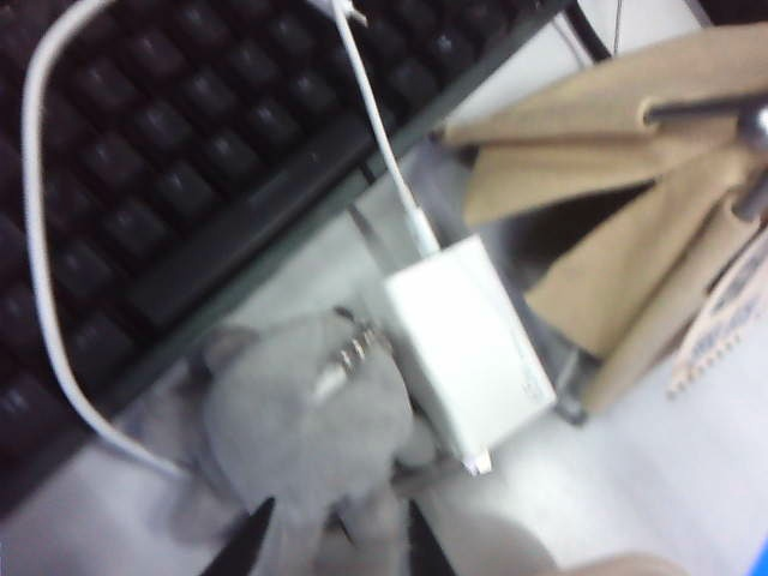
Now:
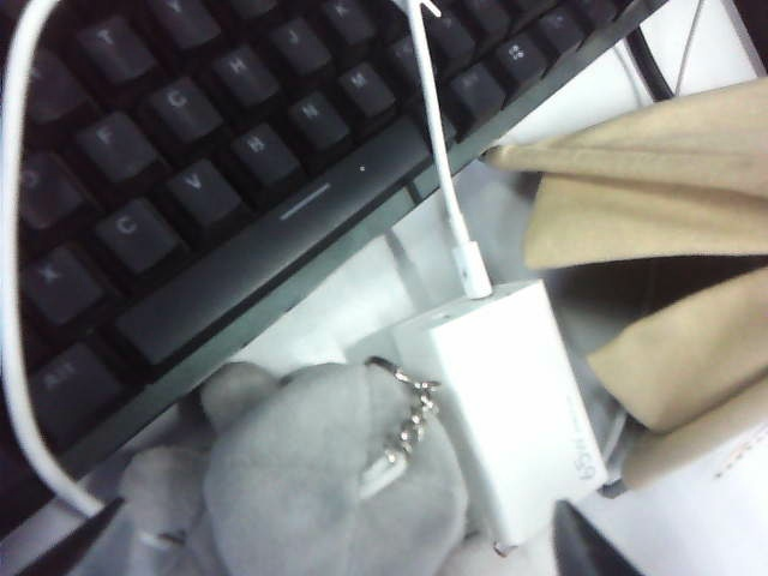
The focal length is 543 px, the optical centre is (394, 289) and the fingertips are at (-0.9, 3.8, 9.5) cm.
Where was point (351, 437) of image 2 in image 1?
[305, 359]
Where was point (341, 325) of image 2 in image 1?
[319, 293]
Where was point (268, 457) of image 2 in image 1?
[244, 381]
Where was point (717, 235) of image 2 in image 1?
[601, 174]
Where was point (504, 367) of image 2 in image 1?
[451, 309]
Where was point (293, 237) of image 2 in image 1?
[261, 217]
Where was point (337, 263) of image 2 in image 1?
[306, 237]
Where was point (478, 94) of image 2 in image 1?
[412, 83]
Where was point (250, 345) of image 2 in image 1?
[239, 311]
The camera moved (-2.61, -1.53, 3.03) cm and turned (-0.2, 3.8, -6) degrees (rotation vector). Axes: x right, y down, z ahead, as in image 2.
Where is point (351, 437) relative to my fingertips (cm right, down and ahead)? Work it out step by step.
Same point in image 1: (305, 359)
Lens distortion: small
With the camera's turn undone = (305, 359) rotated by (0.2, -3.8, 6) degrees = (261, 346)
Parallax in y = 346 - 437 = -91 px
Pixels from centre = 346 - 289 = 57 px
Depth = (focal length × move down - pixels from centre × move ahead) / parallax = (543 × (-1.53) - 57 × 3.03) / (-91) = (-830.79 - 172.71) / (-91) = -1003.5 / (-91) = 11.0 cm
Right of the camera = (x - centre x) × depth / focal length = (351 - 394) × 11.0 / 543 = -0.9 cm
Down from the camera = (y - centre y) × depth / focal length = (437 - 289) × 11.0 / 543 = 3.0 cm
From the fingertips = (right, down, depth) - fingertips = (-0.9, 3.0, 11.0) - (-0.9, 3.8, 9.5) = (0.0, -0.8, 1.5) cm
Is that point where the fingertips would close? no
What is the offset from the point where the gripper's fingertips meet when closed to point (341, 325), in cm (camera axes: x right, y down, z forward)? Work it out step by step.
Same point in image 1: (319, 293)
Lens distortion: small
With the camera's turn undone = (319, 293) rotated by (0.2, -3.8, 6) degrees = (282, 281)
Parallax in x = 282 - 341 = -59 px
Pixels from centre = 282 - 394 = -112 px
Depth = (focal length × move right - pixels from centre × move ahead) / parallax = (543 × (-2.61) - (-112) × 3.03) / (-59) = (-1417.23 - (-339.36)) / (-59) = -1077.87 / (-59) = 18.3 cm
Right of the camera = (x - centre x) × depth / focal length = (341 - 394) × 18.3 / 543 = -1.8 cm
Down from the camera = (y - centre y) × depth / focal length = (325 - 289) × 18.3 / 543 = 1.2 cm
From the fingertips = (right, down, depth) - fingertips = (-1.8, 1.2, 18.3) - (-0.9, 3.8, 9.5) = (-0.9, -2.6, 8.8) cm
Is that point where the fingertips would close? no
